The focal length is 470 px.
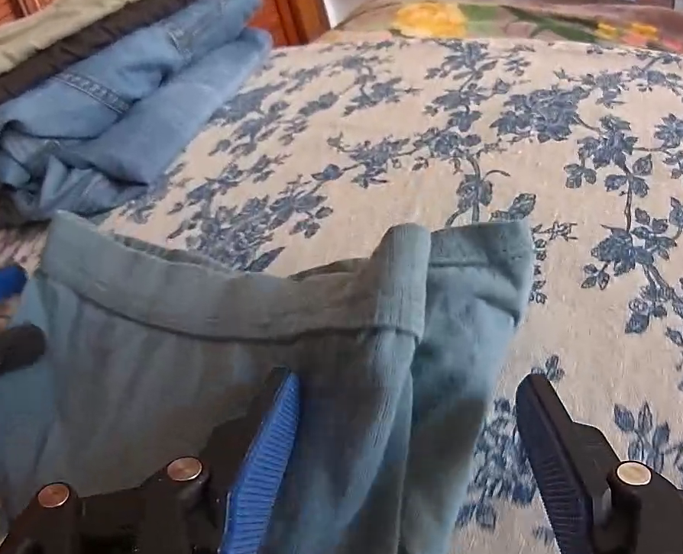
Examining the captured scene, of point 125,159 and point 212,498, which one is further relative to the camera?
point 125,159

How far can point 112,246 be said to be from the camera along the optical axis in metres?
0.190

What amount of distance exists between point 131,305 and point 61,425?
0.060m

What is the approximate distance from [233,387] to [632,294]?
14.0cm

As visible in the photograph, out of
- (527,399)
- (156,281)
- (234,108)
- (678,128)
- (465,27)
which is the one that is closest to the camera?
(527,399)

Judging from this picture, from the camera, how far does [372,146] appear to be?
0.836 feet

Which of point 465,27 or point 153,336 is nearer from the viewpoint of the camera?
point 153,336

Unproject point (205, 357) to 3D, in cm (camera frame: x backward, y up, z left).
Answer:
(-15.1, -2.7, 4.6)

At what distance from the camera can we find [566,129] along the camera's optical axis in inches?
8.68

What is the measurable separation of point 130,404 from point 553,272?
163 millimetres

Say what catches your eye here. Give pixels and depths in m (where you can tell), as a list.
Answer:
- flowered blanket (535, 19): 0.987 m
- pants (266, 362)

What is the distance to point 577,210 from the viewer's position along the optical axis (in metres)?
0.180

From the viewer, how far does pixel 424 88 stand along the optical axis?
0.289 m

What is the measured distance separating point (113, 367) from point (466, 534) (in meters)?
0.136

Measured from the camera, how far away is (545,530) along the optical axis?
0.107 m

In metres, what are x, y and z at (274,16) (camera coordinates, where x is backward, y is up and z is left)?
(-1.182, 0.730, 0.211)

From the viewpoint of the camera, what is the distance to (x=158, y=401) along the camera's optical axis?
150 millimetres

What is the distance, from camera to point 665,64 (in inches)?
9.48
